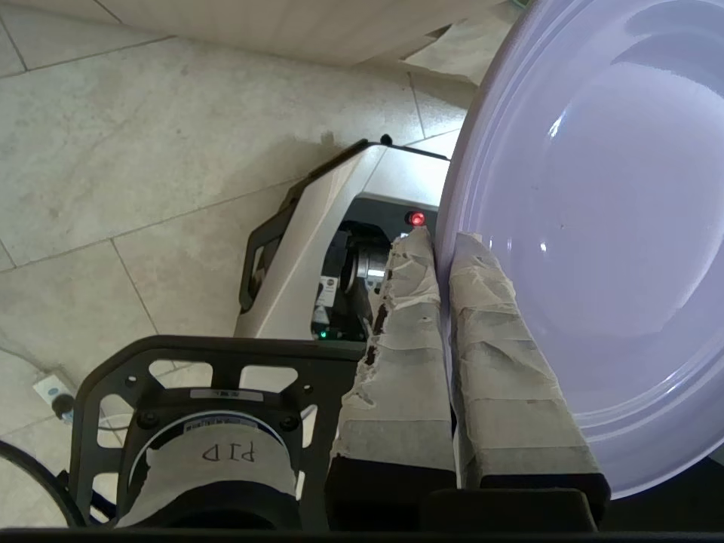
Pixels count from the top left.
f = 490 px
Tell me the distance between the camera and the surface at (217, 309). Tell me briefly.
Estimated at 1114 millimetres.
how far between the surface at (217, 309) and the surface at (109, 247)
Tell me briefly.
247 millimetres
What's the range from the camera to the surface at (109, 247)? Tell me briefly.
About 1027 millimetres.
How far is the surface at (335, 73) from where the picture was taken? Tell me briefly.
The camera is 1035 millimetres from the surface at (335, 73).
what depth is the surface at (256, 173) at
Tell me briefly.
That's 1054 millimetres.
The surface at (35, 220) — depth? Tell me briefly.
Estimated at 985 millimetres.
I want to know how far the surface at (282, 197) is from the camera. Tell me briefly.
It's roughly 1080 millimetres from the lens.
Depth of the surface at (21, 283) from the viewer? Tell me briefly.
It's about 1008 millimetres away.
